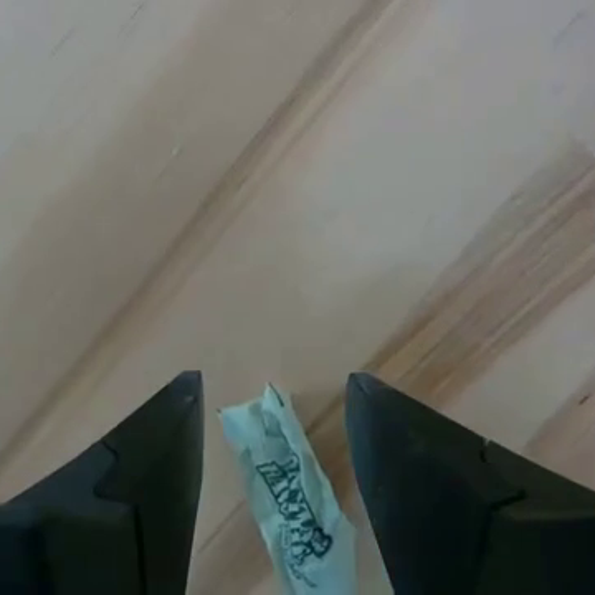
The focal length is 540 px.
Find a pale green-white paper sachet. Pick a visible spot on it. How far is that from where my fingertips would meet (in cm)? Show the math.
Where the fingertips would meet: pixel (277, 396), depth ≈ 11.0 cm
Pale green-white paper sachet: pixel (285, 486), depth ≈ 12.7 cm
Ahead = object depth - fingertip depth = 12.7 - 11.0 = 1.7 cm
Right of the fingertips ≈ 0.4 cm
Down from the fingertips ≈ 2.5 cm
Straight-line distance = sqrt(ahead^2 + right^2 + down^2) = sqrt(1.7^2 + 0.4^2 + 2.5^2) = 3.0 cm
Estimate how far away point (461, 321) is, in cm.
13.0
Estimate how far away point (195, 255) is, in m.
0.133
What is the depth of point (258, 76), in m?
0.129
